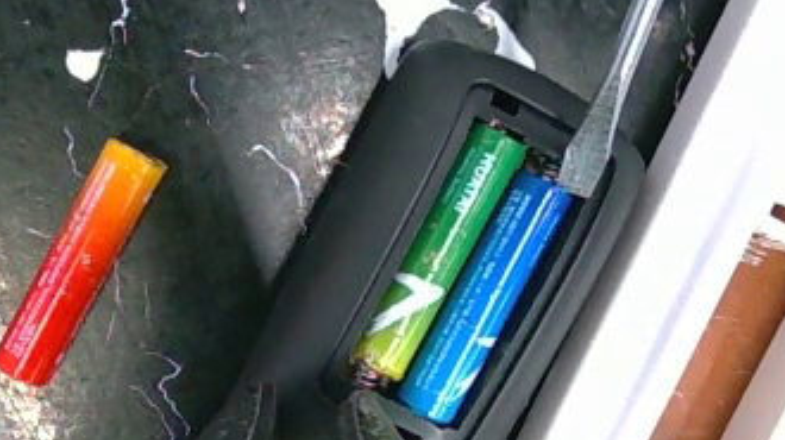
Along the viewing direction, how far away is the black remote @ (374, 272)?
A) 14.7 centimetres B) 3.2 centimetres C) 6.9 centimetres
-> A
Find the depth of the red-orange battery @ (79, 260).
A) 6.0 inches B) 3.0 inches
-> A
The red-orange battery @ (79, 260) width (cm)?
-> 1.0 centimetres.
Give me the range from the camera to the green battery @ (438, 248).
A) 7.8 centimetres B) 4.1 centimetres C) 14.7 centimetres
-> C
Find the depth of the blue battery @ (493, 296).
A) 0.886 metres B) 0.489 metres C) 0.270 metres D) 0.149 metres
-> D
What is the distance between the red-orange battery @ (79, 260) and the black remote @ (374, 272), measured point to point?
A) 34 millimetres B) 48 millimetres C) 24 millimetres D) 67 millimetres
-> B
